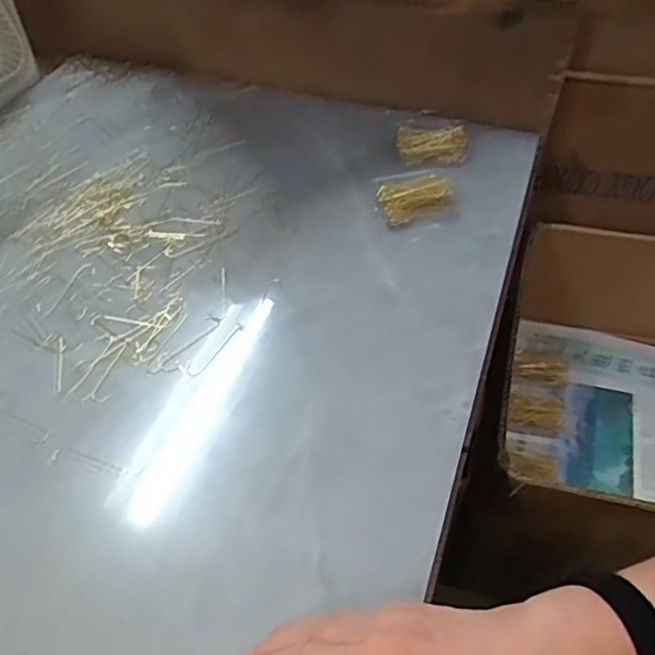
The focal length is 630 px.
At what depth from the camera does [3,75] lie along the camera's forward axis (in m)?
0.77

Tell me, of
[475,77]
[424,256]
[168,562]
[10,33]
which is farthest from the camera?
[10,33]

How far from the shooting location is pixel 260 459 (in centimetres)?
42.6

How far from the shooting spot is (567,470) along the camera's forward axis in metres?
0.72

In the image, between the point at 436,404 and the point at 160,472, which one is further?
the point at 436,404

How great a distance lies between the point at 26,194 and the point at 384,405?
0.44 meters

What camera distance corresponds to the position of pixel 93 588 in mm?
369

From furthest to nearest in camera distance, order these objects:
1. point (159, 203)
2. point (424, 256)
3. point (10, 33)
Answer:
point (10, 33)
point (159, 203)
point (424, 256)

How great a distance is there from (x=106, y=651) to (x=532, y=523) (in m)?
0.37

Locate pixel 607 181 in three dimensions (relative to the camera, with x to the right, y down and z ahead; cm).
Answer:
(33.8, -17.6, 75.8)

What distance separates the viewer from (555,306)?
0.80m

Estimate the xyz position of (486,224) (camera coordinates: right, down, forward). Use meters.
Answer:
(0.151, -0.097, 0.594)

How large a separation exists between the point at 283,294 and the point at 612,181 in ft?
1.53

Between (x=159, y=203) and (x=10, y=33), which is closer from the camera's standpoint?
(x=159, y=203)

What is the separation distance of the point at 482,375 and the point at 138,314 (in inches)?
11.19

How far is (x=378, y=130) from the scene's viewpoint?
0.68m

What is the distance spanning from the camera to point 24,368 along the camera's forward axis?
48.5 cm

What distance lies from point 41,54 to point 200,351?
24.94 inches

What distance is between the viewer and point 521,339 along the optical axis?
33.16 inches

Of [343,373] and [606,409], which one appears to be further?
[606,409]

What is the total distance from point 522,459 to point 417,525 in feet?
1.19

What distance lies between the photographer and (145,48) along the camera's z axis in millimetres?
867

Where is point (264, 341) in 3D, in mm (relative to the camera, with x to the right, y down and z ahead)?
(-50, 11, 504)
